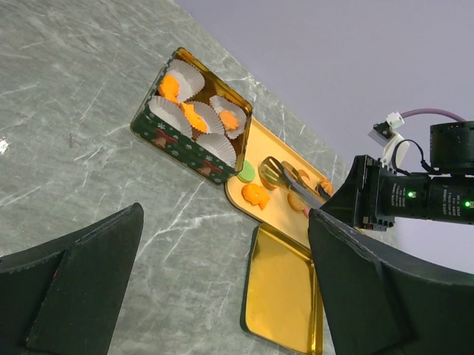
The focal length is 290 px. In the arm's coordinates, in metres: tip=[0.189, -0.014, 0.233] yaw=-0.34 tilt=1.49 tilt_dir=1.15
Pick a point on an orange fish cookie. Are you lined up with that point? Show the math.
Orange fish cookie: at (254, 194)
Spot straight below the gripper: (79, 285)
Error right in the image ≈ 0.233 m
Error up in the image ≈ 0.188 m
Image right, in the arm's axes = (cos(yaw), sin(yaw)) = (cos(-0.34), sin(-0.34)) = (0.943, -0.333)
Image up, in the arm's axes = (-sin(yaw), cos(yaw)) = (0.333, 0.943)
Move = error right × image right + error up × image up = 0.233 × (0.943, -0.333) + 0.188 × (0.333, 0.943) = (0.282, 0.100) m
New position = tip + move = (0.189, -0.014) + (0.282, 0.100) = (0.471, 0.086) m
Length of the move = √(0.282² + 0.100²) = 0.299 m
Lined up (within 0.02 m)? 0.299 ≥ 0.02, so no
